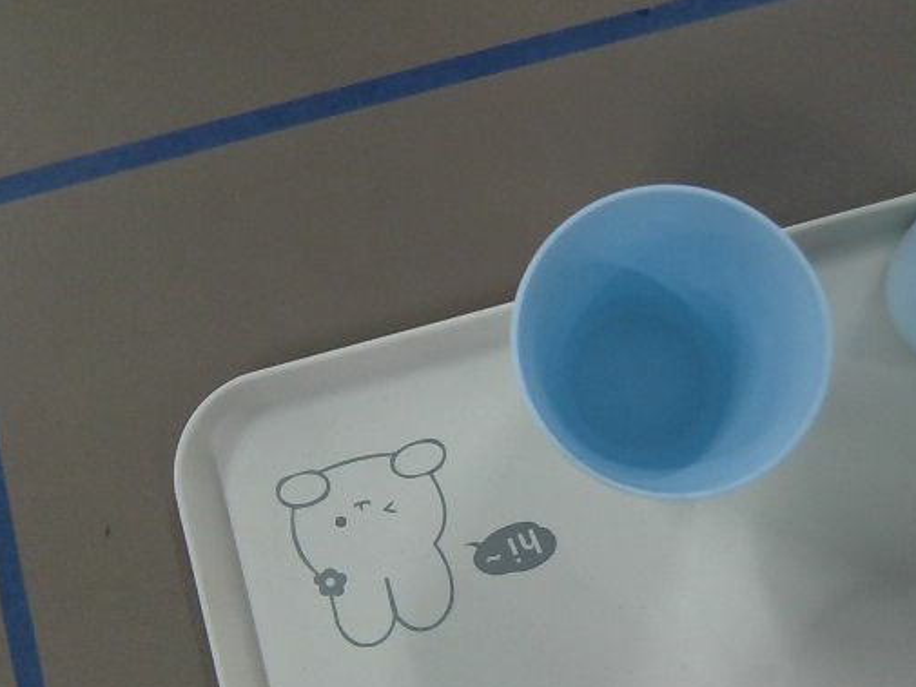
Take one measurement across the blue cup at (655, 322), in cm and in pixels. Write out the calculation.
Physical span ≈ 7.6 cm
Edge pixels: (560, 227), (787, 453)
Apparent span = √((787 - 560)² + (453 - 227)²) = 320 px
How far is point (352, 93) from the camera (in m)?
0.300
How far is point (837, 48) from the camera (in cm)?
29.1
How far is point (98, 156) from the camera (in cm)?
30.3
